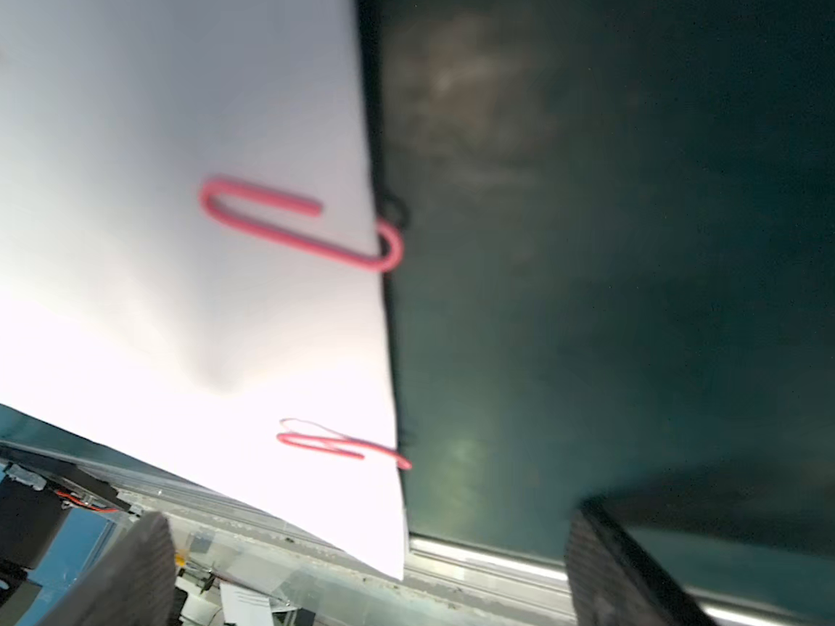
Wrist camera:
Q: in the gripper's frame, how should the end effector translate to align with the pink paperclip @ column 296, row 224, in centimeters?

0.8 cm to the left, 6.6 cm up

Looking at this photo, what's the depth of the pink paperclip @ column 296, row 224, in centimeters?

around 5.9 cm

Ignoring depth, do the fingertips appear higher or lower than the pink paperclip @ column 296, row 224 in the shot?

lower

